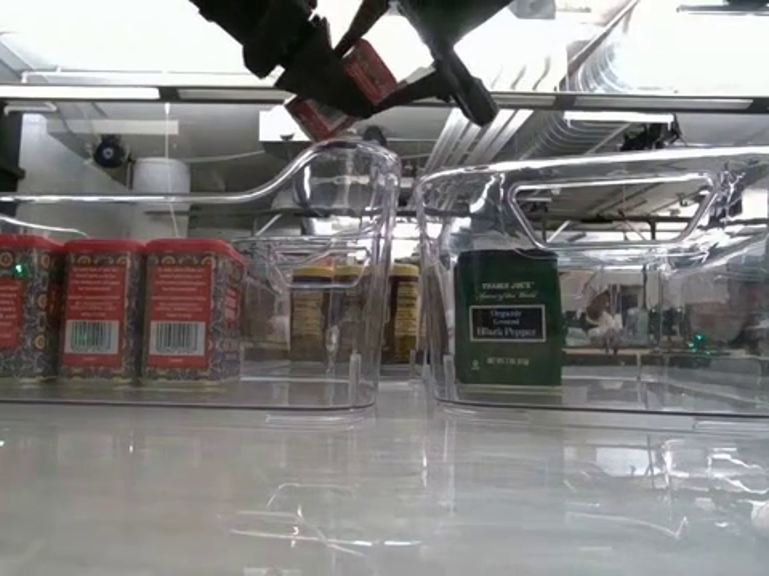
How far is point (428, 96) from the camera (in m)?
0.42
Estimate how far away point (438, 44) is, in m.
0.41
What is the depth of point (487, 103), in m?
0.42
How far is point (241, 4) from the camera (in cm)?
38.2
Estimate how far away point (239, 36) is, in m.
0.40
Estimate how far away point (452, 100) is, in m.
0.47
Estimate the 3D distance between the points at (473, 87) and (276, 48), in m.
0.17
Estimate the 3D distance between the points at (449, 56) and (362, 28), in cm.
7.7
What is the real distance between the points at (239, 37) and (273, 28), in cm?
8.6
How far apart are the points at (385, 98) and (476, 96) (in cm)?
7.3
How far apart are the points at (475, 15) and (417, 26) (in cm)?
4.6
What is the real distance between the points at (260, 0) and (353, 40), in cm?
7.5
